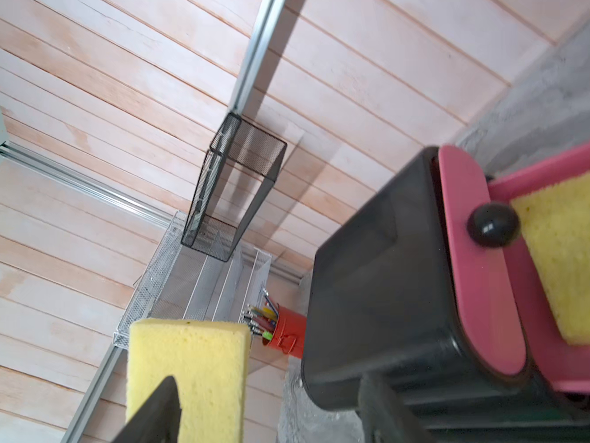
Operator: In which direction, leftward or rightward from the camera, would a sideways sweep of the black knob at (492, 221) bring it into contact with the yellow sponge at (199, 353)?
Robot: leftward
Operator: To push the black knob at (492, 221) toward the yellow sponge at (199, 353), should I put my hand on the right or left side of the black knob at (492, 221), as seen from the camera?
Robot: right
